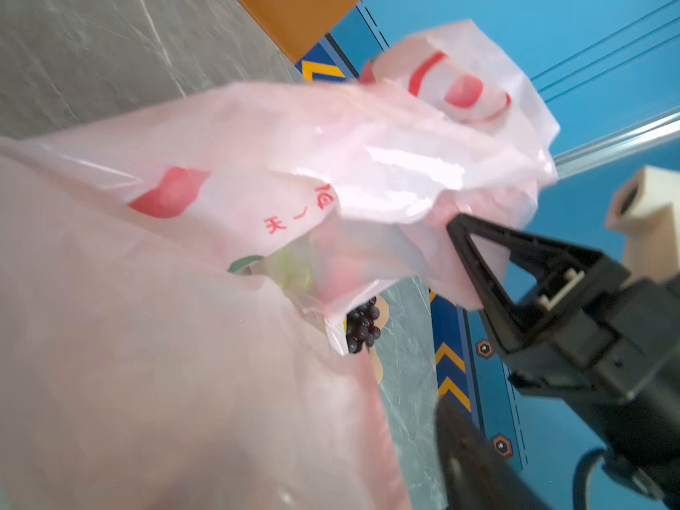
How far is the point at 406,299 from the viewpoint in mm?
694

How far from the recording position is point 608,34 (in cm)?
49.5

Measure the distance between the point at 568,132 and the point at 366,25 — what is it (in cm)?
53.5

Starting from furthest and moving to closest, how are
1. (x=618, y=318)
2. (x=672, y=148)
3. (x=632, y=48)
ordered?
(x=672, y=148)
(x=632, y=48)
(x=618, y=318)

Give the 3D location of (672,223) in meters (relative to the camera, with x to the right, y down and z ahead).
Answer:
(0.182, -0.016, 0.150)

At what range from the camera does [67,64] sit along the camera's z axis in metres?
0.267

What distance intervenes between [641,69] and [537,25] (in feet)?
0.816

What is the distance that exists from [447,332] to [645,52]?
679 millimetres

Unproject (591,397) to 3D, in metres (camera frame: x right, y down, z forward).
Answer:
(0.105, 0.055, 0.116)

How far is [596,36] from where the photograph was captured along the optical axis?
0.500m

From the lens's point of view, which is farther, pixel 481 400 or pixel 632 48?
pixel 481 400

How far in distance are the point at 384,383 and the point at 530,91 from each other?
496 mm

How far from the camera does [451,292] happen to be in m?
0.194

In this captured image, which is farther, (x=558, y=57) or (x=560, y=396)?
(x=558, y=57)

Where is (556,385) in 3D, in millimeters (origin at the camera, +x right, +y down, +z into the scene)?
(105, 59, 136)

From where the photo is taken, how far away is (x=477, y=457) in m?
0.068

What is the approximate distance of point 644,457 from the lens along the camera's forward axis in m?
0.123

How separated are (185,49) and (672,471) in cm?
53.6

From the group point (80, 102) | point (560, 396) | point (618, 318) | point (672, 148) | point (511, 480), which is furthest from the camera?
point (672, 148)

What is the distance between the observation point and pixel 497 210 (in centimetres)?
18.2

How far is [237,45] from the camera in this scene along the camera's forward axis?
1.458 ft

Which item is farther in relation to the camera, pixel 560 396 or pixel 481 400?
pixel 481 400

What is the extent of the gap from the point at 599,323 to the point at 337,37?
1.937 ft
